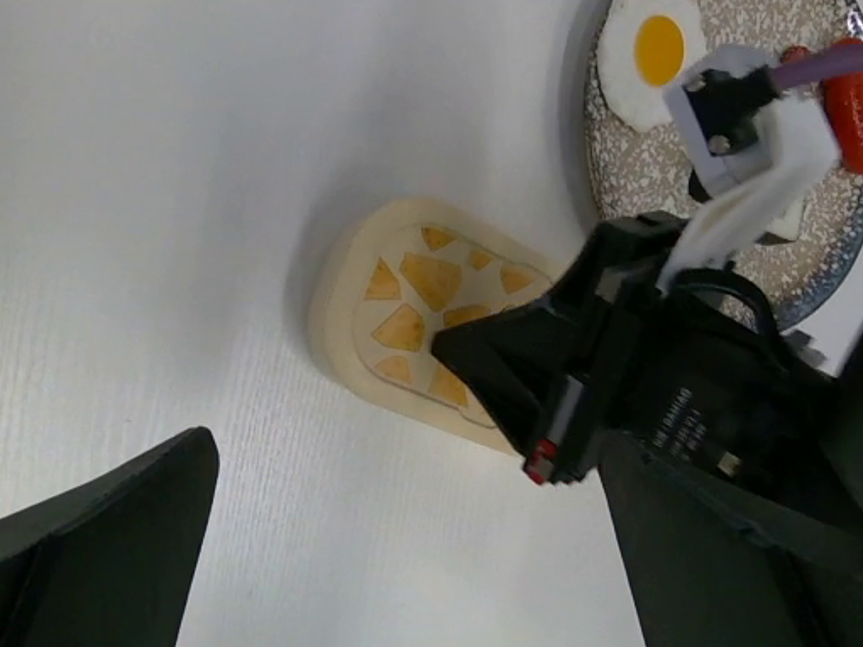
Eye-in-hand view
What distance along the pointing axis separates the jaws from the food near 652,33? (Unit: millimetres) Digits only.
318
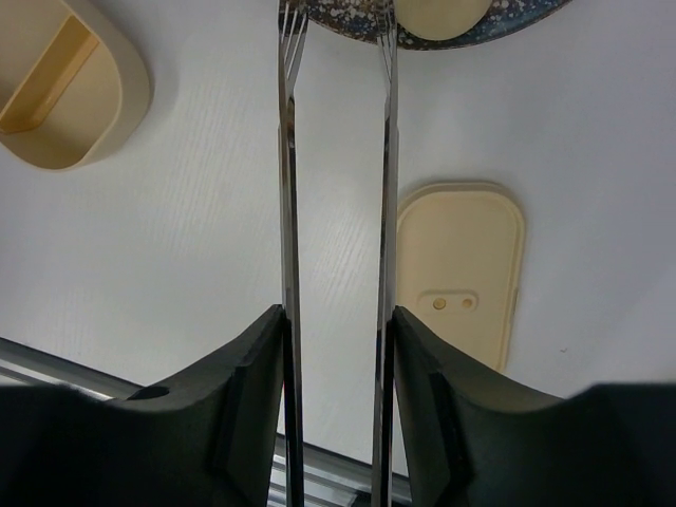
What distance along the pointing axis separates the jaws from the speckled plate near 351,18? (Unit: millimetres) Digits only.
187
